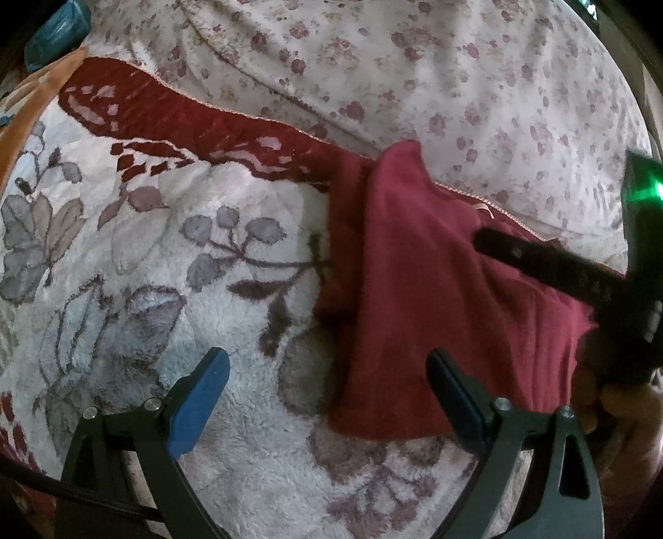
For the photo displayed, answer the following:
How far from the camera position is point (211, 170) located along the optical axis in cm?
19.4

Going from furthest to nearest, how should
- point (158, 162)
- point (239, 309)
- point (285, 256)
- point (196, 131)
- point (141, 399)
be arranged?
point (196, 131) > point (158, 162) > point (285, 256) > point (239, 309) > point (141, 399)

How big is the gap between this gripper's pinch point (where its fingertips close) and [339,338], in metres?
0.01

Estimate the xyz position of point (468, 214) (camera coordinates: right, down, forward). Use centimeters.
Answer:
(14.3, -6.5, 22.8)

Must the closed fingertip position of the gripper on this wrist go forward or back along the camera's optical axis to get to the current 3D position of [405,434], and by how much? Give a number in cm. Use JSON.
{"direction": "back", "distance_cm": 2.5}

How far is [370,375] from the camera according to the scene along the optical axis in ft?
0.38

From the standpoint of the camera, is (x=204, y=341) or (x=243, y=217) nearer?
(x=204, y=341)

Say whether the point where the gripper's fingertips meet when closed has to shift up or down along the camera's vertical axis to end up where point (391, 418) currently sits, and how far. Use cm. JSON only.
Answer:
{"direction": "down", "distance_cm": 3.4}

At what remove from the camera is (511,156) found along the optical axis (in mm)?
280

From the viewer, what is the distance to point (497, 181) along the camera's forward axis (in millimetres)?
307

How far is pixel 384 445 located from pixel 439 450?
41mm

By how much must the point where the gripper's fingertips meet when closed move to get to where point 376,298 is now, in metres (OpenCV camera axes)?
(0.025, -0.024, 0.001)

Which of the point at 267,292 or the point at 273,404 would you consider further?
the point at 267,292

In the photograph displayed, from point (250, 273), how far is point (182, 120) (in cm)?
25.0

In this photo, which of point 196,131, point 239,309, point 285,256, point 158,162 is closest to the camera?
point 239,309

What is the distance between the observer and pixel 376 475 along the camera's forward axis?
108mm

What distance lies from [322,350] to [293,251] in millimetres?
70

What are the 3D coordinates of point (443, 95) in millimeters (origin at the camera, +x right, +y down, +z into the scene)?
(152, -242, 248)

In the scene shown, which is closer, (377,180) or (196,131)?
(377,180)

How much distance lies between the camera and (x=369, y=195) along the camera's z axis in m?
0.16

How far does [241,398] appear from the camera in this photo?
11.3 centimetres

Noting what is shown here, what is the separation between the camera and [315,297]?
153 millimetres

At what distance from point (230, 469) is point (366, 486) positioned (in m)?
0.07

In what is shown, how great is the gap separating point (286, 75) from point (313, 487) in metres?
0.40

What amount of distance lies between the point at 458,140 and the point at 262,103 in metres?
0.27

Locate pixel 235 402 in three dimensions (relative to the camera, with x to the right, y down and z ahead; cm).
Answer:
(-4.6, 6.3, 11.1)

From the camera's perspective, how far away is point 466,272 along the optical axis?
15.0 cm
